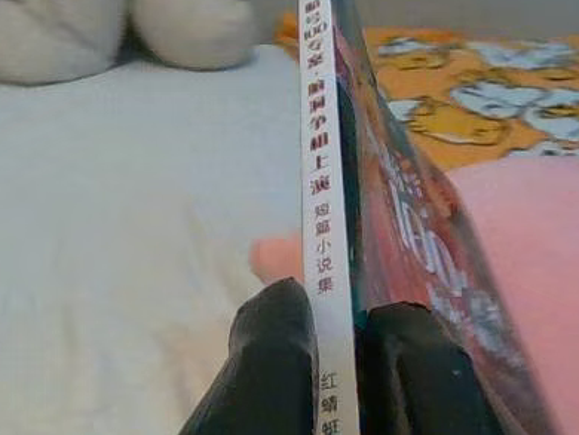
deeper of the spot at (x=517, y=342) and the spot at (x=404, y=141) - the spot at (x=517, y=342)
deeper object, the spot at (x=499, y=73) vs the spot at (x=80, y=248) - the spot at (x=499, y=73)
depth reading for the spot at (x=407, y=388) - 6.8 cm
